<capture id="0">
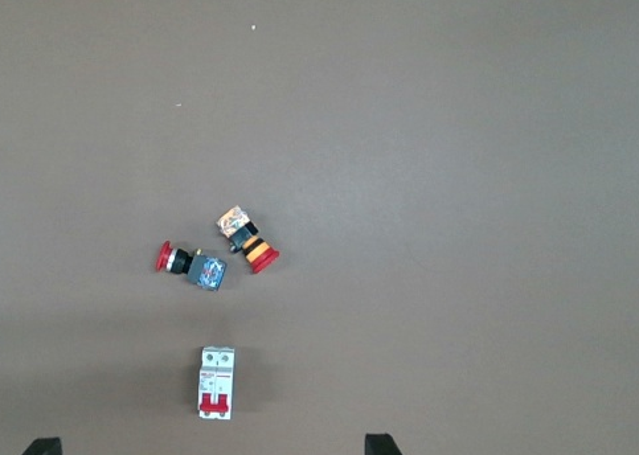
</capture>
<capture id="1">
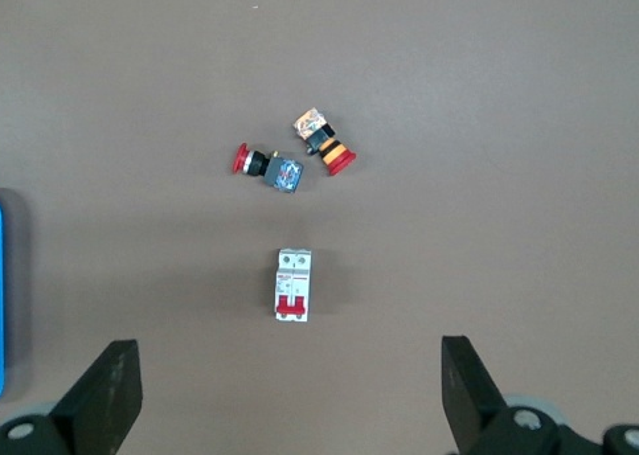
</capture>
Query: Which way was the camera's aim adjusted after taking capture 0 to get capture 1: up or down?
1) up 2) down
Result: 2) down
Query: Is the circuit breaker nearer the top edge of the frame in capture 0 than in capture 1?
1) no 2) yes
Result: 1) no
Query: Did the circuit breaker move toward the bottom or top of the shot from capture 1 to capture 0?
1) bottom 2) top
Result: 1) bottom
